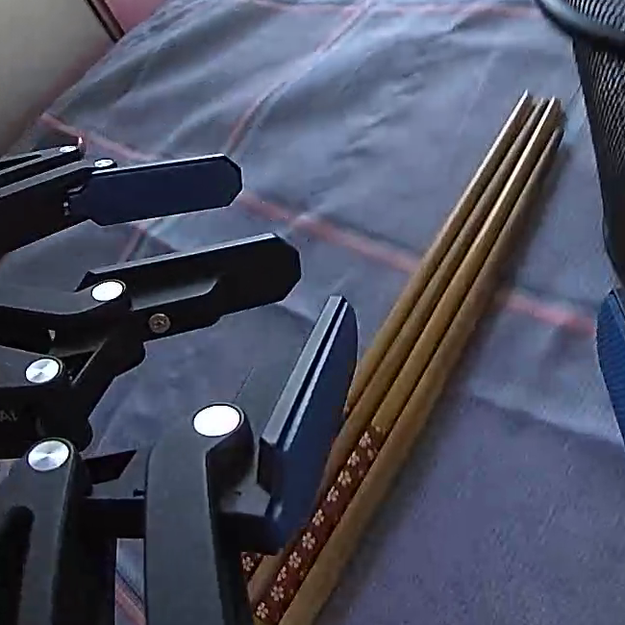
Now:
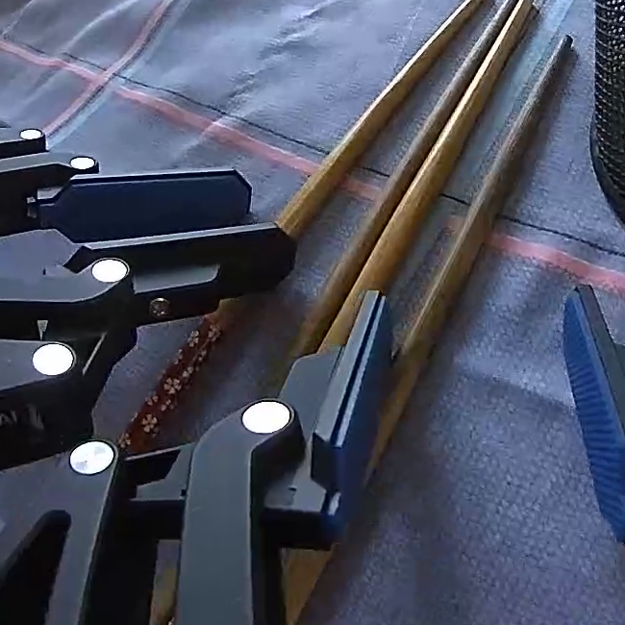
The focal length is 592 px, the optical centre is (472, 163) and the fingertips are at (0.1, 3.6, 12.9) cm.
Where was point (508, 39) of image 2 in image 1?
[540, 138]
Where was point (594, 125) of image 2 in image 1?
[602, 210]
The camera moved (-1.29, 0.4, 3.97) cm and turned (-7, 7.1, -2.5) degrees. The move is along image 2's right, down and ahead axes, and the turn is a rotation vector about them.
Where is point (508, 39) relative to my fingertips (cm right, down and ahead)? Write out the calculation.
Same point in image 1: (540, 138)
Lens distortion: small
Corrected for the turn = (540, 138) rotated by (7, -7.1, 2.5) degrees = (469, 67)
Disparity in x = 469 - 508 = -39 px
Pixels from centre = 469 - 472 = -3 px
Depth = (focal length * move right - pixels from centre * move ahead) / disparity = (592 * (-1.29) - (-3) * 3.97) / (-39) = (-763.68 - (-11.91)) / (-39) = -751.77 / (-39) = 19.3 cm
Right of the camera = (x - centre x) * depth / focal length = (508 - 472) * 19.3 / 592 = 1.2 cm
Down from the camera = (y - centre y) * depth / focal length = (39 - 163) * 19.3 / 592 = -4.0 cm
Offset = (right, down, depth) - fingertips = (1.2, -4.0, 19.3) - (0.1, 3.6, 12.9) = (1.1, -7.6, 6.4) cm
Between the fingers? no
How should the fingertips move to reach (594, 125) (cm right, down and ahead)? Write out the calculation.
Same point in image 1: (602, 210)
Lens distortion: small
Corrected for the turn = (602, 210) rotated by (7, -7.1, 2.5) degrees = (526, 141)
Disparity in x = 526 - 594 = -68 px
Pixels from centre = 526 - 472 = 54 px
Depth = (focal length * move right - pixels from centre * move ahead) / disparity = (592 * (-1.29) - 54 * 3.97) / (-68) = (-763.68 - 214.38) / (-68) = -978.06 / (-68) = 14.4 cm
Right of the camera = (x - centre x) * depth / focal length = (594 - 472) * 14.4 / 592 = 3.0 cm
Down from the camera = (y - centre y) * depth / focal length = (125 - 163) * 14.4 / 592 = -0.9 cm
Offset = (right, down, depth) - fingertips = (3.0, -0.9, 14.4) - (0.1, 3.6, 12.9) = (2.9, -4.5, 1.5) cm
Between the fingers? no
